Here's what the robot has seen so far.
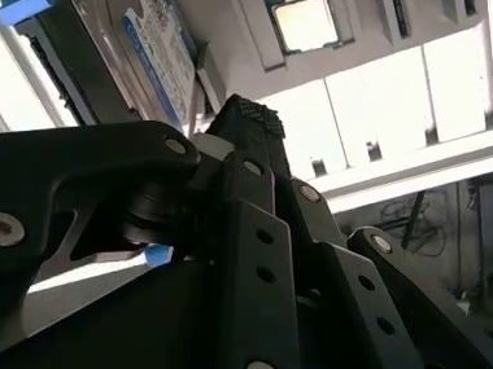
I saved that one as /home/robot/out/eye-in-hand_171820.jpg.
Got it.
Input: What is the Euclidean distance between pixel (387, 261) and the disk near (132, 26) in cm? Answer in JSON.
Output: {"result_cm": 13.8}
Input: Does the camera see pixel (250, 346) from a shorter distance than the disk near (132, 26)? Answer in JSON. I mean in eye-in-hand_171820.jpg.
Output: {"result": true}
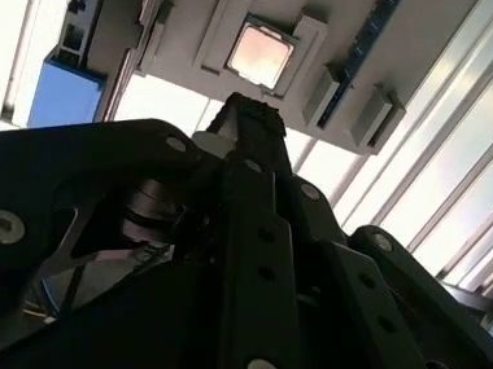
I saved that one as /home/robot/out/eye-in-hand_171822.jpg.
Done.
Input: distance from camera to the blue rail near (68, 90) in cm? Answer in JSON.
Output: {"result_cm": 16.4}
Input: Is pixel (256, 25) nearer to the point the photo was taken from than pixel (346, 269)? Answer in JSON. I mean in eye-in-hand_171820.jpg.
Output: {"result": false}
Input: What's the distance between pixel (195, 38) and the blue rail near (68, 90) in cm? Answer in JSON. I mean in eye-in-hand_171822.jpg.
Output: {"result_cm": 15.6}
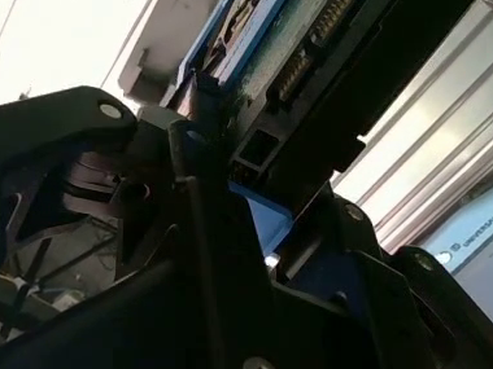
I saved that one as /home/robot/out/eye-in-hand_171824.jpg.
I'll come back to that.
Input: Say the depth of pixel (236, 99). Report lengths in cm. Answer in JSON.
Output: {"result_cm": 13.4}
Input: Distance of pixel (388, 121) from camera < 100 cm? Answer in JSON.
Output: {"result": true}
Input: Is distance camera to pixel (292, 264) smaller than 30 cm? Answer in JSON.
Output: {"result": true}
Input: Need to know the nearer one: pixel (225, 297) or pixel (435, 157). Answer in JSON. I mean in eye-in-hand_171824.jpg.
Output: {"result": "pixel (225, 297)"}
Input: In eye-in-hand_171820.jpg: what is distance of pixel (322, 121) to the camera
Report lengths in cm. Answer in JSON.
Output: {"result_cm": 35.5}
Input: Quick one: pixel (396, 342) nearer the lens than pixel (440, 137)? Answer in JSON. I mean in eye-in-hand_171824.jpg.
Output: {"result": true}
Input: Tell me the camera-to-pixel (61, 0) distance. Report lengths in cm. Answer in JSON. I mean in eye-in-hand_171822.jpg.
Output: {"result_cm": 30.2}
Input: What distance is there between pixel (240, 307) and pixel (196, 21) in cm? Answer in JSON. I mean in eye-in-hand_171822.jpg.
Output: {"result_cm": 25.4}
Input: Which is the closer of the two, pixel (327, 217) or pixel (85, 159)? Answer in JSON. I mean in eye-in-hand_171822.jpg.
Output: {"result": "pixel (85, 159)"}
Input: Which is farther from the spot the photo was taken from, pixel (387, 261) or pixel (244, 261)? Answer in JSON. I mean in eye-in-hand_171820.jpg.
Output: {"result": "pixel (387, 261)"}
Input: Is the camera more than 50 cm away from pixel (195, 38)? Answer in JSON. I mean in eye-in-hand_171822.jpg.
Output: {"result": false}
